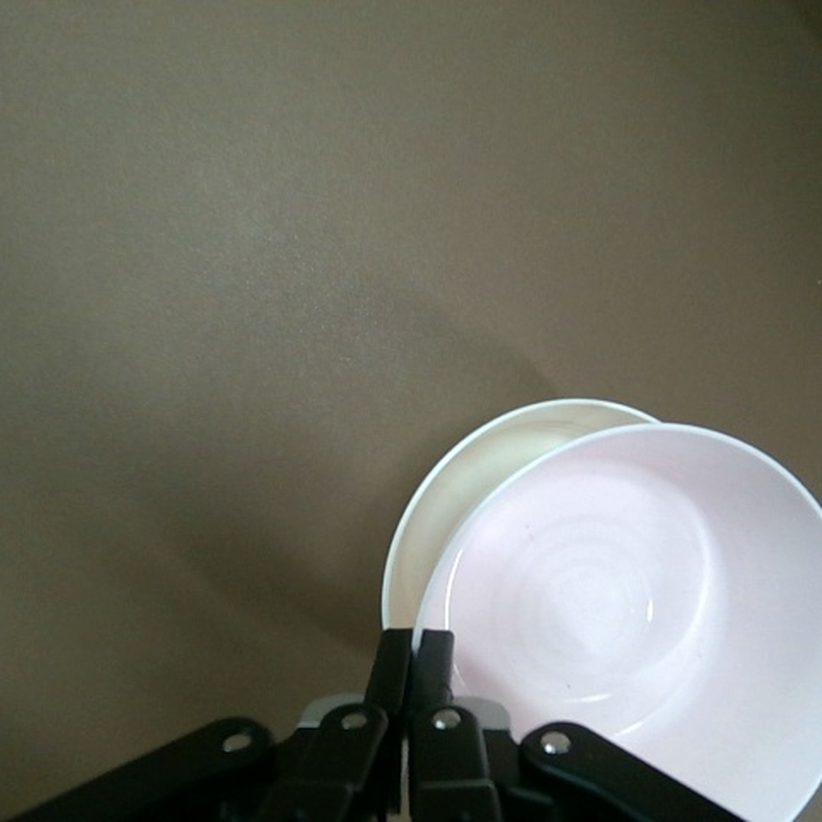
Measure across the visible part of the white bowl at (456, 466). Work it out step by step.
Real span: about 10.0 cm
Edges: (381, 579), (595, 399)
Span in the image = sqrt((595 - 381)^2 + (579 - 399)^2) = 280 px
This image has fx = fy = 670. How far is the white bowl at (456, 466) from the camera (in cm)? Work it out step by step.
Distance from the camera = focal length * real span / span in the image = 670 * 10.0 / 280 = 23.9 cm
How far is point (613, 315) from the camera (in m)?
0.249
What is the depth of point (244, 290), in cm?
21.7
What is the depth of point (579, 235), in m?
0.245
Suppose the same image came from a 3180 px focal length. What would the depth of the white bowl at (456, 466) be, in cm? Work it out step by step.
Distance from the camera = focal length * real span / span in the image = 3180 * 10.0 / 280 = 113.6 cm
